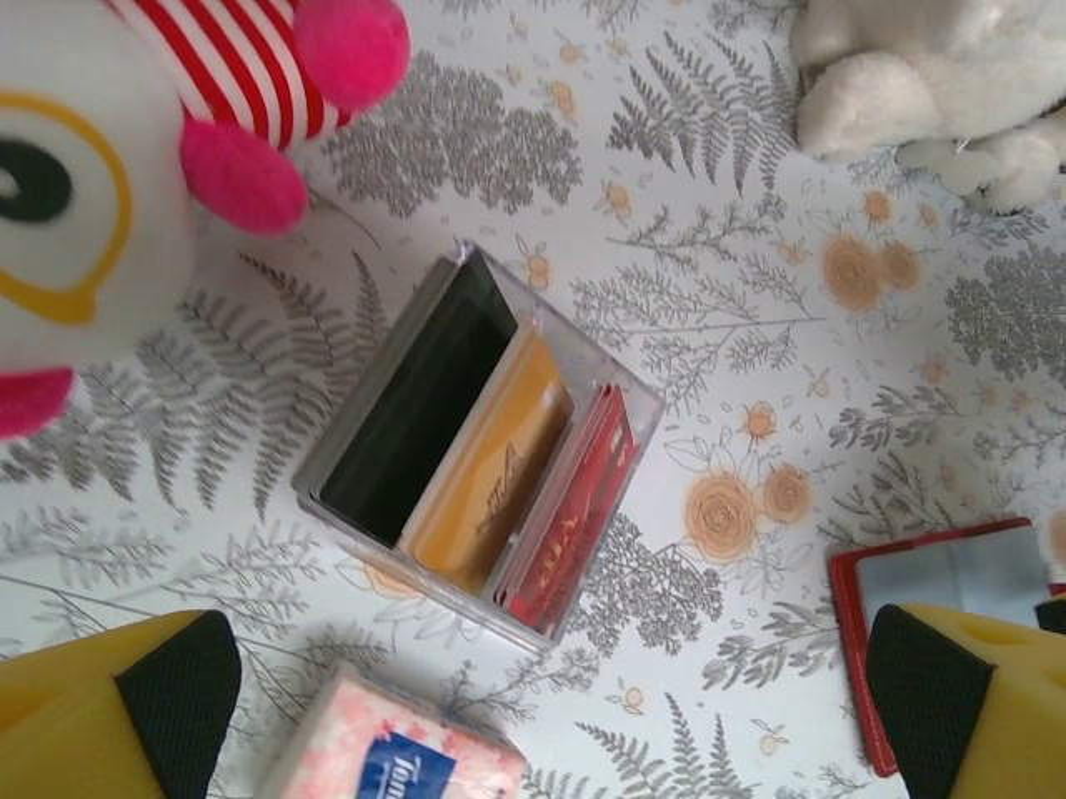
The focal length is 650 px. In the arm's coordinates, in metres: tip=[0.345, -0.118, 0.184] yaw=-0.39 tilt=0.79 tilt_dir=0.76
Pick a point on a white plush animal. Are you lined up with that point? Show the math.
White plush animal: pixel (896, 70)
Going straight down, the gripper lands at: (378, 598)
Gap right in the picture ≈ 0.249 m
Gap up in the picture ≈ 0.266 m
Picture right, in the arm's axes = (cos(yaw), sin(yaw)) = (cos(-0.39), sin(-0.39)) = (0.925, -0.380)
Picture up, in the arm's axes = (-sin(yaw), cos(yaw)) = (0.380, 0.925)
Move = gap right × picture right + gap up × picture up = 0.249 × (0.925, -0.380) + 0.266 × (0.380, 0.925) = (0.331, 0.151) m
New position = tip + move = (0.345, -0.118) + (0.331, 0.151) = (0.676, 0.033) m
Length of the move = √(0.331² + 0.151²) = 0.364 m
Lined up (within 0.02 m)? 0.364 ≥ 0.02, so no
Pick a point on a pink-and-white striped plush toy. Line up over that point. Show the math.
Pink-and-white striped plush toy: pixel (142, 107)
Going straight down, the gripper lands at: (378, 598)
Gap right in the picture ≈ -0.084 m
Gap up in the picture ≈ 0.138 m
Picture right, in the arm's axes = (cos(yaw), sin(yaw)) = (cos(-0.39), sin(-0.39)) = (0.925, -0.380)
Picture up, in the arm's axes = (-sin(yaw), cos(yaw)) = (0.380, 0.925)
Move = gap right × picture right + gap up × picture up = -0.084 × (0.925, -0.380) + 0.138 × (0.380, 0.925) = (-0.025, 0.160) m
New position = tip + move = (0.345, -0.118) + (-0.025, 0.160) = (0.320, 0.042) m
Length of the move = √((-0.025)² + 0.160²) = 0.162 m
Lined up before the move (within 0.02 m)? 0.162 ≥ 0.02, so no
